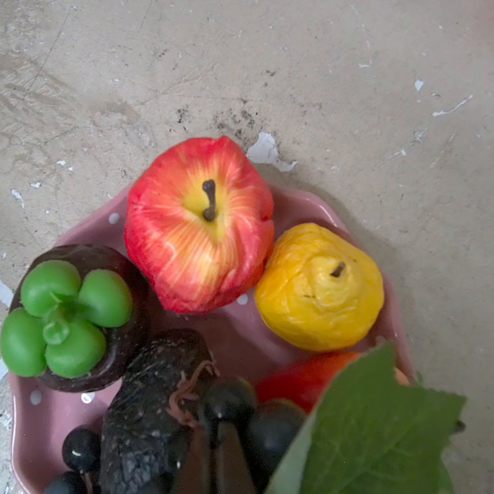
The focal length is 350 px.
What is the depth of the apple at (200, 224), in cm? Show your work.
Physical size ≈ 6.0 cm
Edge pixels: (139, 267), (264, 181)
Size in the image = √((264 − 139)² + (267 − 181)²) = 152 px
Depth = focal length × physical size / size in the image = 350 × 6.0 / 152 = 13.8 cm
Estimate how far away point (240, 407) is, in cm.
10.1
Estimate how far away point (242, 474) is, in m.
0.076
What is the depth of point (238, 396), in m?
0.103
